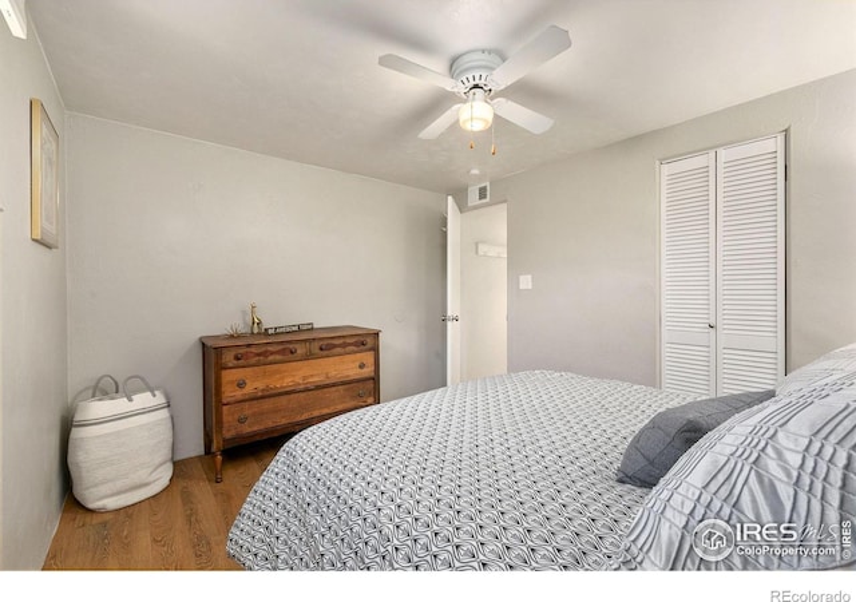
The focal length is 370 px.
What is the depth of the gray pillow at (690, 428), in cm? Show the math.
Edges: (637, 487), (767, 390)
True span ≈ 38.5 cm
Span in pixels = √((767 − 637)² + (487 − 390)²) = 162 px
Distance from the camera = focal length × true span / span in pixels = 370 × 38.5 / 162 = 87.9 cm
